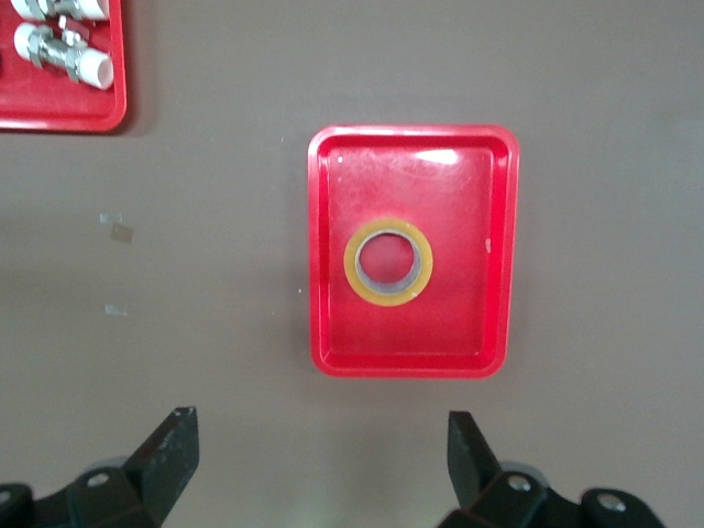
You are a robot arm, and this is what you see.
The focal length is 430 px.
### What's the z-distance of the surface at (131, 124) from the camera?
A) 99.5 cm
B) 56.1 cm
B

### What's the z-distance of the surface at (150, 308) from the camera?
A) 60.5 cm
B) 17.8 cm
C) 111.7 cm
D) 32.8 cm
A

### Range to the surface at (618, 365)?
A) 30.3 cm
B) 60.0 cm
B

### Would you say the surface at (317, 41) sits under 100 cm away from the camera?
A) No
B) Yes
B

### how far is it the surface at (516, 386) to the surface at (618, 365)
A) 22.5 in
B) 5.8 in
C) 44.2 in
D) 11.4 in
B

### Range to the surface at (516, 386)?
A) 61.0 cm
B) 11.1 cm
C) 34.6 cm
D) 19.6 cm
A

